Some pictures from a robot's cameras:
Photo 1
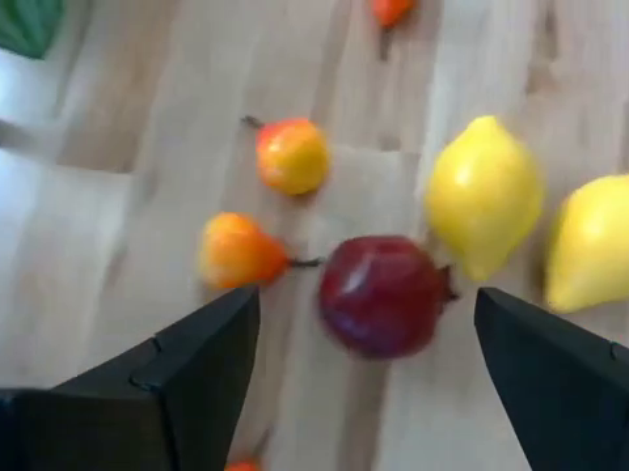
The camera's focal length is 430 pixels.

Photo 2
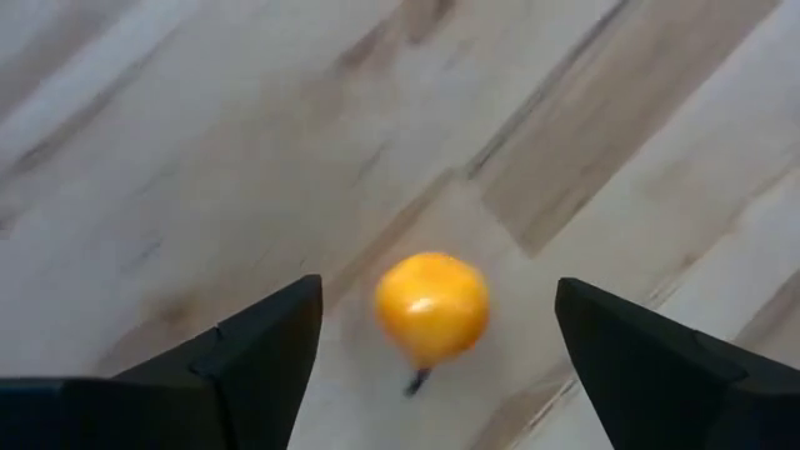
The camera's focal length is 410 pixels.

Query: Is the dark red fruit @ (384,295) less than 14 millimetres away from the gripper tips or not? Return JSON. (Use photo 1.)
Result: {"result": false}
